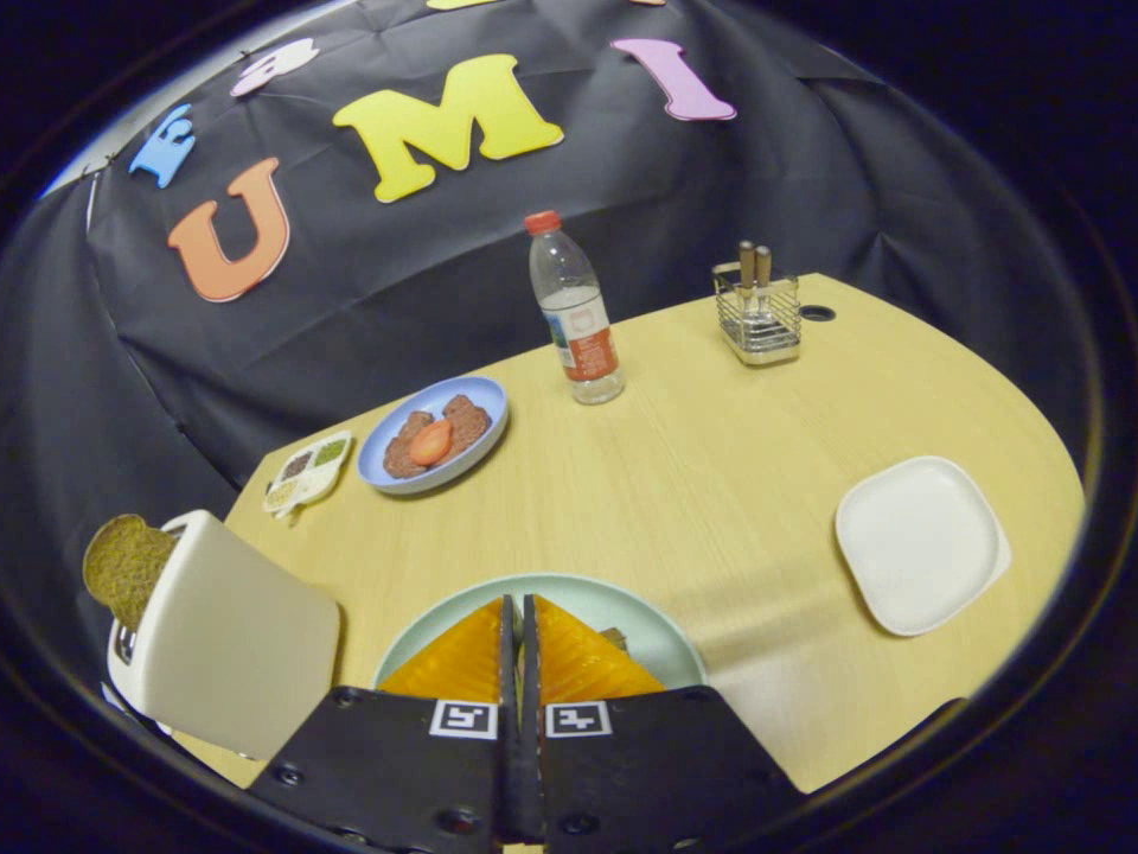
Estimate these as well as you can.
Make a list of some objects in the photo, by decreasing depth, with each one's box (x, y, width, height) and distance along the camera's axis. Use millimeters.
1. blue plate: [357, 376, 152, 119]; 487 mm
2. brown meat patty: [439, 394, 52, 70]; 449 mm
3. brown meat patty: [383, 410, 52, 69]; 435 mm
4. tomato slice: [408, 419, 44, 47]; 425 mm
5. metal wire basket: [711, 262, 90, 103]; 363 mm
6. clear plastic bottle: [525, 210, 100, 194]; 333 mm
7. light green plate: [373, 574, 334, 115]; 179 mm

